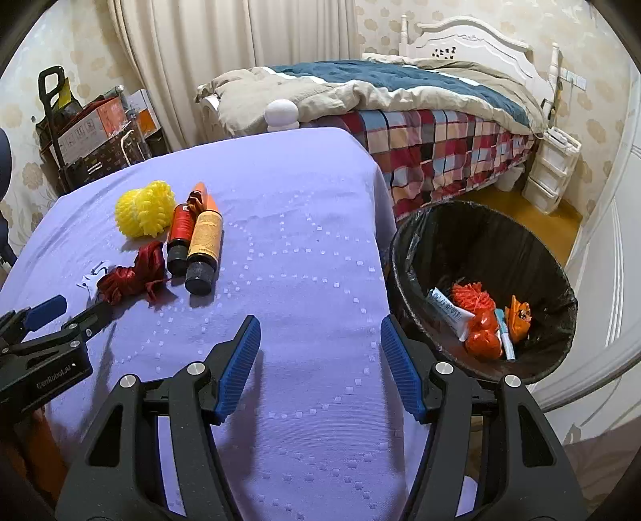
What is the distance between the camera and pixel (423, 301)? 27.3 centimetres
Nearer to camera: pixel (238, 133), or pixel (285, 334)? pixel (285, 334)
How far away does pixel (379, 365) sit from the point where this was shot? 11.6 centimetres
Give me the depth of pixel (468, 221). 33.0 centimetres
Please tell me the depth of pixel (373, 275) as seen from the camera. 15.5 centimetres
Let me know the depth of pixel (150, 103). 120.5 centimetres
